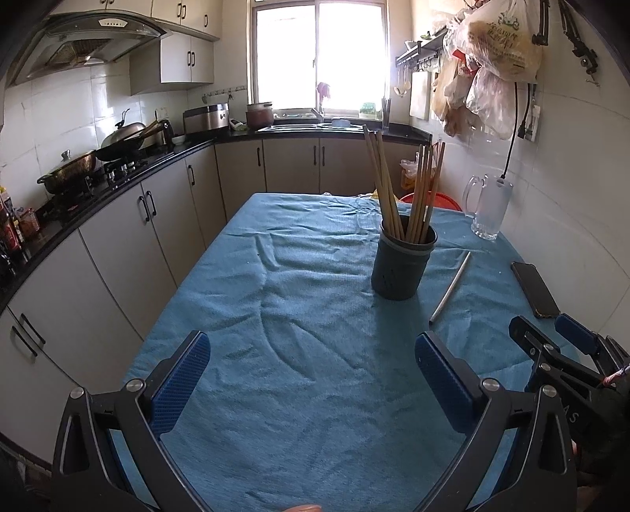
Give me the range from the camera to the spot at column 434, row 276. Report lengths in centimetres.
Its depth is about 38.3 centimetres.
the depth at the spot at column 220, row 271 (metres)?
Estimated at 0.388 metres.
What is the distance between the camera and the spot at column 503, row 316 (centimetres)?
Around 30.3 centimetres.
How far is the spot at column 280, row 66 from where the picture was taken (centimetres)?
About 156.2 centimetres from the camera.
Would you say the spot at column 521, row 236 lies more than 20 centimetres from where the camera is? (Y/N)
Y
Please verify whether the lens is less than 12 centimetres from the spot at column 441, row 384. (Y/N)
Y
